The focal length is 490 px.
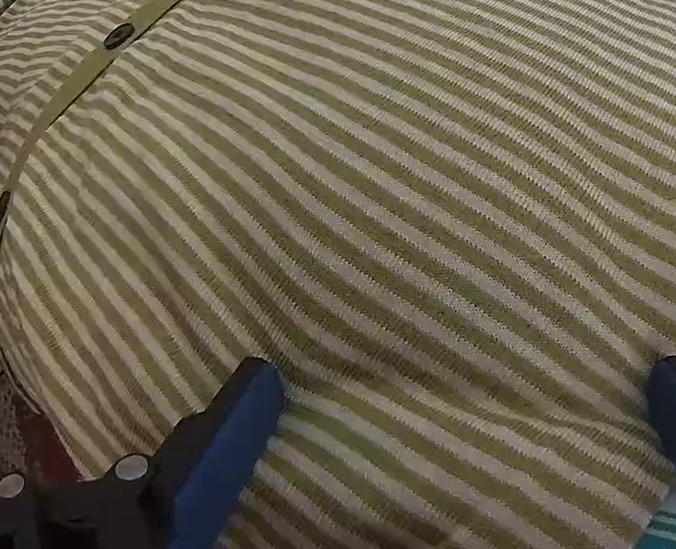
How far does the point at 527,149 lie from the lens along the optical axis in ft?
0.365

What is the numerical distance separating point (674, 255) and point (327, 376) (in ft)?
0.270

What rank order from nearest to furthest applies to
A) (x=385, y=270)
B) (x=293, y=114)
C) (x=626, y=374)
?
(x=626, y=374)
(x=385, y=270)
(x=293, y=114)

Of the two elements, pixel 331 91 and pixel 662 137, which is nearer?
pixel 662 137

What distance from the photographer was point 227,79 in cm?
14.6

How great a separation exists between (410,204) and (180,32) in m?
0.122

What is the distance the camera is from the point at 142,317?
0.388 ft

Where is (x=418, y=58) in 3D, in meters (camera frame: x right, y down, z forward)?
(0.022, -0.063, 0.132)

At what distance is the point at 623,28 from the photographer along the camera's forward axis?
12.2 centimetres

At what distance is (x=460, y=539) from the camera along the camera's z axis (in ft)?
0.268

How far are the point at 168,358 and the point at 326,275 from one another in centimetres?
4.4

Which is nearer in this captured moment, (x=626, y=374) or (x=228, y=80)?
(x=626, y=374)

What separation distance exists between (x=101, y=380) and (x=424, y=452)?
0.267 ft

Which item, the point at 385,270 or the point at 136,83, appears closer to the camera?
the point at 385,270

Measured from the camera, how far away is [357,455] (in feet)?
0.308

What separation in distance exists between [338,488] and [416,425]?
0.021 metres

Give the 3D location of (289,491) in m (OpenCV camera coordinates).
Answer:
(-0.012, 0.045, 0.095)

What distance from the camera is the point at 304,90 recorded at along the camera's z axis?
13.7cm

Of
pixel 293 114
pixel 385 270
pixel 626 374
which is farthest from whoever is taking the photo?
pixel 293 114

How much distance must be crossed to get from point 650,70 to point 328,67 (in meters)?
0.097

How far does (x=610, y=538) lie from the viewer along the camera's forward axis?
0.073 metres

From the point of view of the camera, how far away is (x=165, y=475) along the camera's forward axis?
0.075m

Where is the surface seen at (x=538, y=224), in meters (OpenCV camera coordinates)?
(0.044, -0.011, 0.103)
